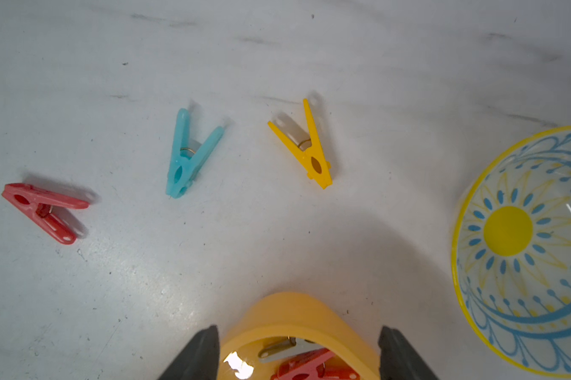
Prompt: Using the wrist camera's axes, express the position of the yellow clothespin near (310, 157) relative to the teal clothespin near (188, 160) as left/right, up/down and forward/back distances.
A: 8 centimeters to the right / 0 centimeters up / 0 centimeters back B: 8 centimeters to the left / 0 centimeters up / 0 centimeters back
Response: A

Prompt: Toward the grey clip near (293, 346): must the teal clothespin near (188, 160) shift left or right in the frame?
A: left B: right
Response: B

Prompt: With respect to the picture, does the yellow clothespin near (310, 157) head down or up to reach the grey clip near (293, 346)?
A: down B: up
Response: A

